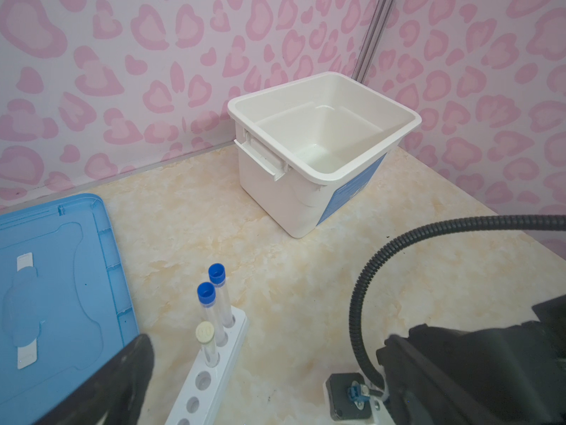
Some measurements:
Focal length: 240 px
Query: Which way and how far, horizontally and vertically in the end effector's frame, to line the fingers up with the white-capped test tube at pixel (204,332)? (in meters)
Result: The gripper should go 0.047 m left and 0.080 m down.
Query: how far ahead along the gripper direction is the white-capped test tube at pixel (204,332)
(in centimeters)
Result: Approx. 7.0 cm.
